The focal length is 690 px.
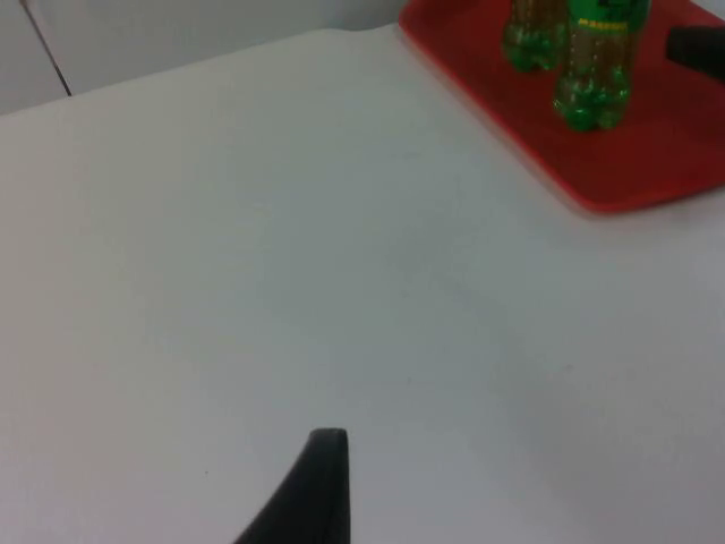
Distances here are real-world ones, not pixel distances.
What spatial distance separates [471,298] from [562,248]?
82 mm

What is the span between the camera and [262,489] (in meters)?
0.414

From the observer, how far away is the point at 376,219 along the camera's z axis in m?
0.552

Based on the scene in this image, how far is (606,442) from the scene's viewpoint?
16.29 inches

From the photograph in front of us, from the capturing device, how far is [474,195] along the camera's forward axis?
559 mm

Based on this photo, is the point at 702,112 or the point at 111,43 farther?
the point at 111,43

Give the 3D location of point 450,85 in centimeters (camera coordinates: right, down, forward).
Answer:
(7.8, -18.7, 65.6)

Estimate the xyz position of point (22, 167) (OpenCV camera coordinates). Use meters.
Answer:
(-0.313, -0.106, 0.637)

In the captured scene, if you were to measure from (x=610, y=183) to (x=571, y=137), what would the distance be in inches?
2.44

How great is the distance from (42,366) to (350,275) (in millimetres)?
225

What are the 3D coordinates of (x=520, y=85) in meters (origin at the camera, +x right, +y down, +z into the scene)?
(0.141, -0.183, 0.643)

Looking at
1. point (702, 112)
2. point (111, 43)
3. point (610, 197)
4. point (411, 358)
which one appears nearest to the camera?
point (411, 358)

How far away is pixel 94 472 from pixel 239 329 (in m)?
0.130

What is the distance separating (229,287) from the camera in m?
0.520

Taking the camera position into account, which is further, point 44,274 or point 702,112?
point 702,112

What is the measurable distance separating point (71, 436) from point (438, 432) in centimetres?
23.4

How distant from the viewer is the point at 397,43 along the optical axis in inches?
28.00

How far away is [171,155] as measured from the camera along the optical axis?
2.061ft

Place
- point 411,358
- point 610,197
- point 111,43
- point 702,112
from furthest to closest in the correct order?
1. point 111,43
2. point 702,112
3. point 610,197
4. point 411,358

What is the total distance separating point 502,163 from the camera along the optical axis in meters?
0.580

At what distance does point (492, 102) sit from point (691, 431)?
0.337 m

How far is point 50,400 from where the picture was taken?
46.9 centimetres

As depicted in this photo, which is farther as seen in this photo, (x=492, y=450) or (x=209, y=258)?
(x=209, y=258)
